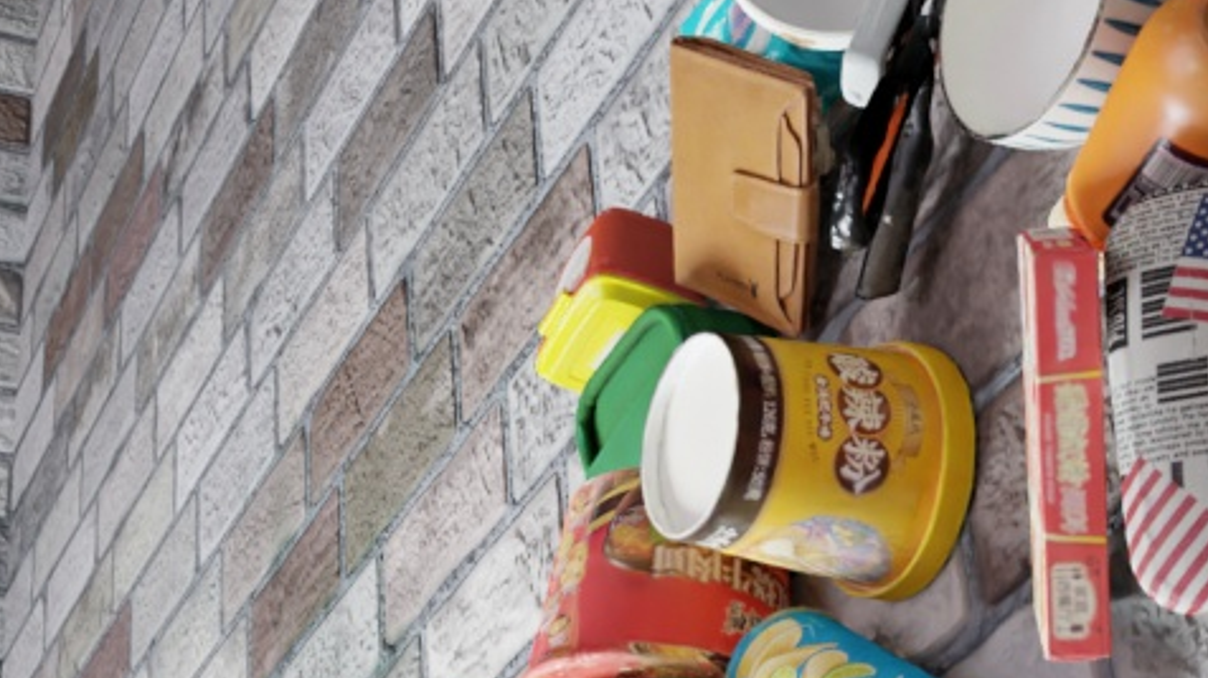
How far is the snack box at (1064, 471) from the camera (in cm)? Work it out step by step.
Endpoints: (1059, 228), (1070, 662)
Actual size ≈ 16.3 cm
Apparent size = √((1070 − 1059)² + (662 − 228)²) = 434 px
Focal length ≈ 2330 px
Depth = focal length × actual size / apparent size = 2330 × 16.3 / 434 = 87.5 cm
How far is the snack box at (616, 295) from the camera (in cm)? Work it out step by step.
Endpoints: (535, 357), (672, 241)
Actual size ≈ 9.9 cm
Apparent size = √((672 − 535)² + (357 − 241)²) = 180 px
Depth = focal length × actual size / apparent size = 2330 × 9.9 / 180 = 128.2 cm
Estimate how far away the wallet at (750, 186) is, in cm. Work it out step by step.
Endpoints: (750, 53), (750, 315)
Actual size ≈ 13.1 cm
Apparent size = 315 − 53 = 262 px
Depth = focal length × actual size / apparent size = 2330 × 13.1 / 262 = 116.5 cm
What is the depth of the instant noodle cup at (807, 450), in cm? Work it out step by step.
Endpoints: (639, 464), (976, 464)
Actual size ≈ 15.0 cm
Apparent size = 976 − 639 = 337 px
Depth = focal length × actual size / apparent size = 2330 × 15.0 / 337 = 103.7 cm
